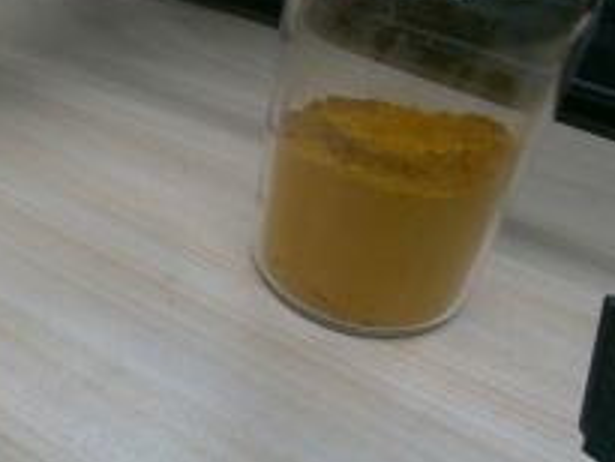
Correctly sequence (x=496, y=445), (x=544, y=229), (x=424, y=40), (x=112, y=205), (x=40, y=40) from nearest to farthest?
(x=424, y=40)
(x=496, y=445)
(x=112, y=205)
(x=544, y=229)
(x=40, y=40)

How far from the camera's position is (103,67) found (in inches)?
9.61

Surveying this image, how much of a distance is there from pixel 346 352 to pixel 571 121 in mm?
158

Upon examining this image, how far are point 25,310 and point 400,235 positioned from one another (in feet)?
0.286

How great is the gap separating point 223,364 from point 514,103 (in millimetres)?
79

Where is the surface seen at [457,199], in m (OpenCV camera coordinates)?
(0.030, -0.006, 0.139)

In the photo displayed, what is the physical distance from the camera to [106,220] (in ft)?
0.576

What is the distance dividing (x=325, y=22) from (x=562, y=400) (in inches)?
3.91

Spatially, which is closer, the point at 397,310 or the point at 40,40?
the point at 397,310

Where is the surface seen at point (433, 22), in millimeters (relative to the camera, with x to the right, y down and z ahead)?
(21, -35, 117)

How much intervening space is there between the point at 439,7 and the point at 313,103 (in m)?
0.030

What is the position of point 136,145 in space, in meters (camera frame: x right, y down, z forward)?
(-0.055, -0.028, 0.207)

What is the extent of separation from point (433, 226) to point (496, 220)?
0.068 ft

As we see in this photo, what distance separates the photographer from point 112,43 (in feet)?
0.858

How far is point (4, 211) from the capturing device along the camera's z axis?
0.562 ft

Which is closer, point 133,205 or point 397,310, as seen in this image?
point 397,310

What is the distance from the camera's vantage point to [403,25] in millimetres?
118

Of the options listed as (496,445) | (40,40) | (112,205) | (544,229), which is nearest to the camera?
(496,445)

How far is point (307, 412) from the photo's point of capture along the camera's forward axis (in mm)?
139

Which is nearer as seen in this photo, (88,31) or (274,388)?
(274,388)

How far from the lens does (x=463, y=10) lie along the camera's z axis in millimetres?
115

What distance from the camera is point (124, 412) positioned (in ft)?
0.425

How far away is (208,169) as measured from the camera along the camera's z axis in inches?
7.97
